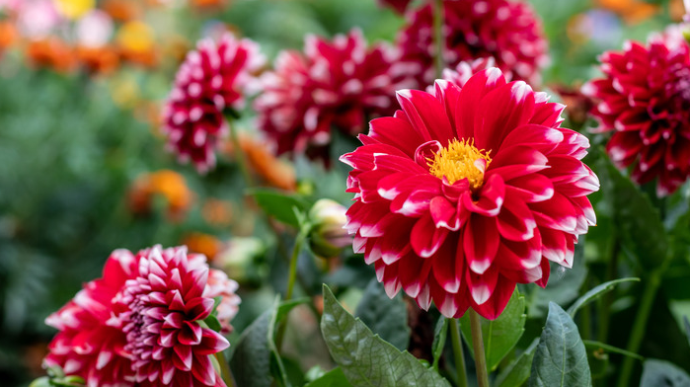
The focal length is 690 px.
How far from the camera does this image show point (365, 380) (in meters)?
0.30

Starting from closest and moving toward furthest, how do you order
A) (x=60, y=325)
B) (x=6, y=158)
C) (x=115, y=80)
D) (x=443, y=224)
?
(x=443, y=224) < (x=60, y=325) < (x=6, y=158) < (x=115, y=80)

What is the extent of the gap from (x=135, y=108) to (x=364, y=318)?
93 cm

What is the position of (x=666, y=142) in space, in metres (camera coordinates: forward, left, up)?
(0.39, -0.18, 0.03)

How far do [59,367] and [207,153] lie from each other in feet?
0.68

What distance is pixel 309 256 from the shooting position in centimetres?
52

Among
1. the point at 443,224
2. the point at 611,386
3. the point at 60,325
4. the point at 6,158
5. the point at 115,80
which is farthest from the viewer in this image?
the point at 115,80

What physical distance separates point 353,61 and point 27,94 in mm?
828

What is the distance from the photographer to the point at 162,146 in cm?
119

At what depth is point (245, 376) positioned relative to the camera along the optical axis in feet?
1.24

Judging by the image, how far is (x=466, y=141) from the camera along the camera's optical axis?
0.31m

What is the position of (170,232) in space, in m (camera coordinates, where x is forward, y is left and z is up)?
(1.08, 0.27, -0.06)

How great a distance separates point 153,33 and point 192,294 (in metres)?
1.28

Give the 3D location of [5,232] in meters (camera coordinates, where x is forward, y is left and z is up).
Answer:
(1.06, 0.52, -0.06)

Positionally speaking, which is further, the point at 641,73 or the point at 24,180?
the point at 24,180

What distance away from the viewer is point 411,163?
29cm

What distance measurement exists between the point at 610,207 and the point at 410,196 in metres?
0.19

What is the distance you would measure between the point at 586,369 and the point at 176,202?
0.82 m

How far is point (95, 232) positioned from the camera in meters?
1.15

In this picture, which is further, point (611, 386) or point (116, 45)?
point (116, 45)

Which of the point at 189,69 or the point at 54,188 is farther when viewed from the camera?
the point at 54,188

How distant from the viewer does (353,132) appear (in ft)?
1.70

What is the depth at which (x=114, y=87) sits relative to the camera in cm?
125
